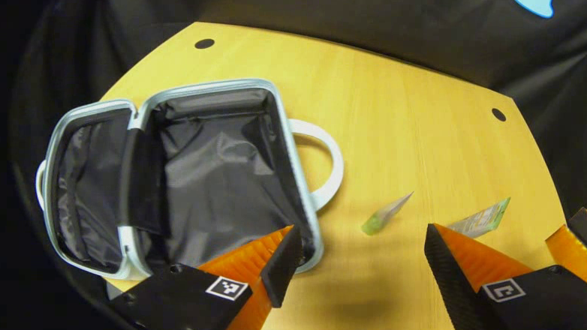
**For this image, determine the depth of the desk at (412, 108). In cm, please.**
Approx. 46.6 cm.

**For this image, determine the depth of the suitcase at (179, 175). In cm, please.**
Approx. 33.4 cm.

**For this image, determine the depth of the spot at pixel (368, 274). In cm, please.**
Approx. 29.1 cm.

**For this image, determine the depth of the spot at pixel (442, 78). In cm, please.**
Approx. 55.4 cm.

